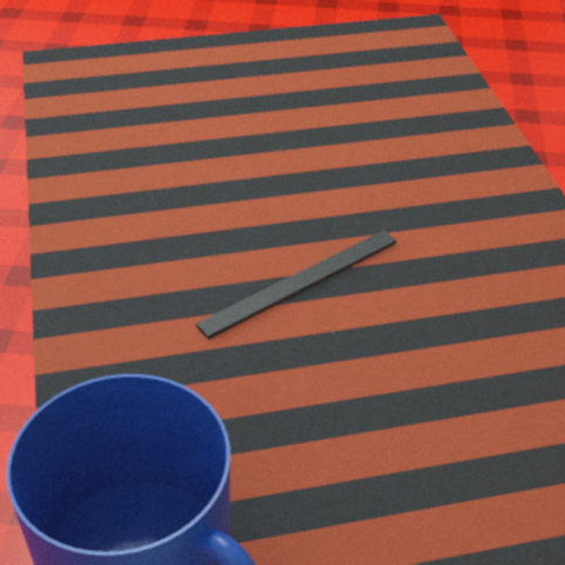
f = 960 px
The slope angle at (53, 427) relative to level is 89°.
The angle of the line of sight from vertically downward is 47°.
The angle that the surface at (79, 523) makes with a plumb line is 90°.
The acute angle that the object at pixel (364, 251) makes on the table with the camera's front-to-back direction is 53°.
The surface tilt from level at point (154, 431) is 88°.
